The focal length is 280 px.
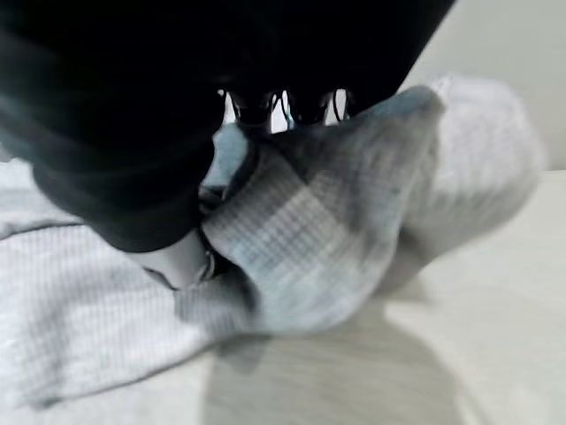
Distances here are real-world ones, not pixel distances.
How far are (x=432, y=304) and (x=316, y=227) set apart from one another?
0.541 ft

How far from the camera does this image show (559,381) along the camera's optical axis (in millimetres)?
172

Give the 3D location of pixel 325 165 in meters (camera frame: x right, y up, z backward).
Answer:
(0.020, 0.022, -0.103)

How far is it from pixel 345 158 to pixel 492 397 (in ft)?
0.59

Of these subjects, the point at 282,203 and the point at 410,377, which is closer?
the point at 282,203

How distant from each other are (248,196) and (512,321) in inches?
8.94

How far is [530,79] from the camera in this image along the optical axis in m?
0.37

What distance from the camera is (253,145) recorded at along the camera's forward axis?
0.345ft

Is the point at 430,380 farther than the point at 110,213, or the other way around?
the point at 430,380

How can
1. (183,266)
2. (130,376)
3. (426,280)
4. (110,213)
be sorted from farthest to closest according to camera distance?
1. (426,280)
2. (130,376)
3. (183,266)
4. (110,213)

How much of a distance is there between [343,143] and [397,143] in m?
0.02

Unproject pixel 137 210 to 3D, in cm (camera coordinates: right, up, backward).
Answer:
(-3.2, 0.4, -6.8)

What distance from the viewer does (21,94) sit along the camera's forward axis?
0.04 meters

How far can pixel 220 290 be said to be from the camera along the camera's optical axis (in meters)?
0.14

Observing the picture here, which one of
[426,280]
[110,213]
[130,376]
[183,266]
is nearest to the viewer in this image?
[110,213]

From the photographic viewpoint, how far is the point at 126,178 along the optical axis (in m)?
0.06

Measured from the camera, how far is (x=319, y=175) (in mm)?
102

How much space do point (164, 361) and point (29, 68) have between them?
0.14m

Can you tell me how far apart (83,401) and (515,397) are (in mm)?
243

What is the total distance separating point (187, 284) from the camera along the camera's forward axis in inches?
4.29

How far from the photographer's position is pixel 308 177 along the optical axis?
0.336ft

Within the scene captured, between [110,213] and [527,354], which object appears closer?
[110,213]

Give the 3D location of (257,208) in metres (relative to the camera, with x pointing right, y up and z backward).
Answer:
(-0.004, 0.006, -0.099)
